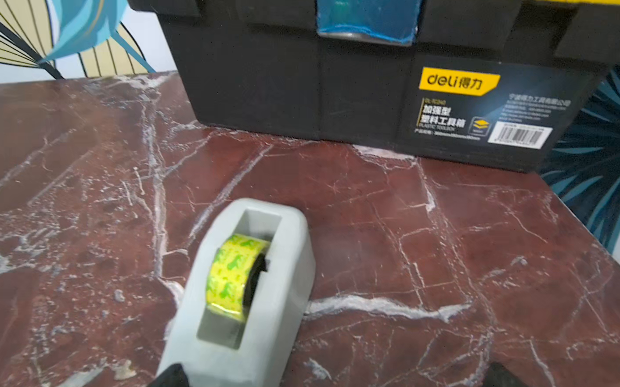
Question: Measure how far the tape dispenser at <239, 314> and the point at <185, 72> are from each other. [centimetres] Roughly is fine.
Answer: 22

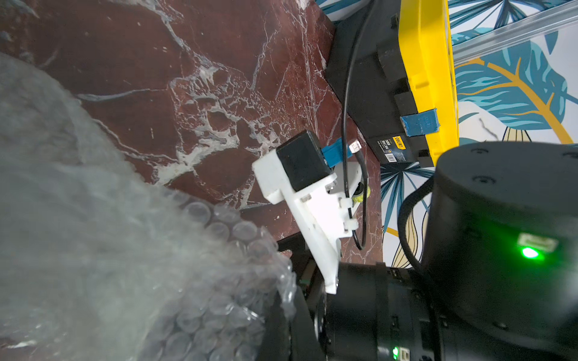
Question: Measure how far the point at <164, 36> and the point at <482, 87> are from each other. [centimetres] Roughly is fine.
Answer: 68

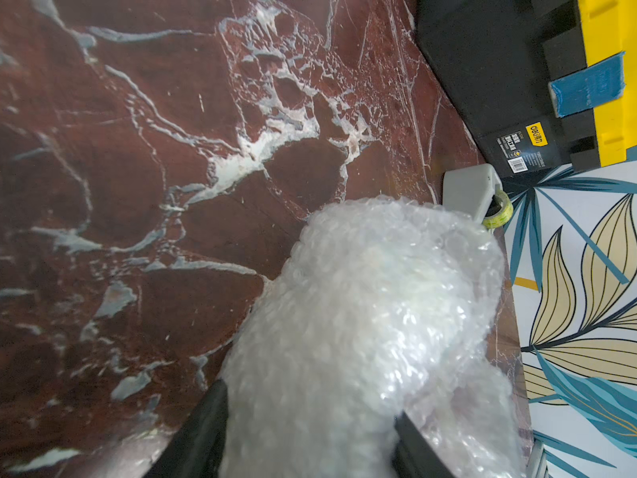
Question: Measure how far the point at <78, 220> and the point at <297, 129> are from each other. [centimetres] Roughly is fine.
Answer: 13

